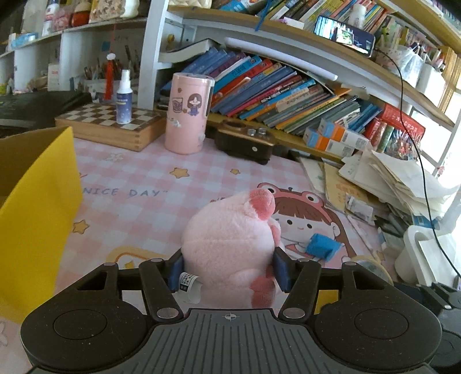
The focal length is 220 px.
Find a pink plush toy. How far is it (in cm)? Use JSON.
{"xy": [230, 244], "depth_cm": 12.1}
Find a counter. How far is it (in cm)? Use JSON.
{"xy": [144, 178], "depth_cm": 34.1}
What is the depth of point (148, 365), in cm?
3.7
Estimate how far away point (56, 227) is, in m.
0.18
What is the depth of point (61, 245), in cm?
19.3
